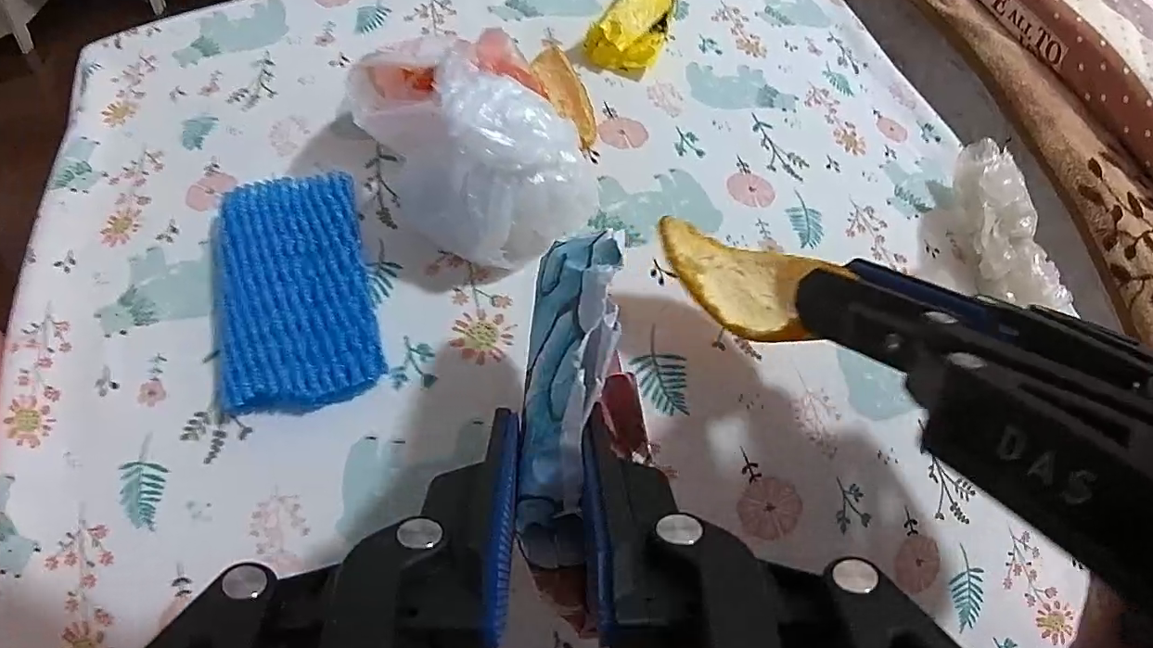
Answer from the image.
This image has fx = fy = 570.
**If the arm picks up objects in order from the right of the image to the left, which does it grab first, the yellow wrapper at 628,35 or the sponge at 299,327?**
the yellow wrapper

**Going by the picture, should the sponge at 299,327 be shifted right or left to make it more off-centre?**
left

**Picture a shutter sliding up over the image from the bottom. Which gets covered first: the sponge at 299,327 or the yellow wrapper at 628,35?**
the sponge

**If a torch held at the camera lights two identical objects, which ends up lit more weakly, the sponge at 299,327 or the yellow wrapper at 628,35?**
the yellow wrapper

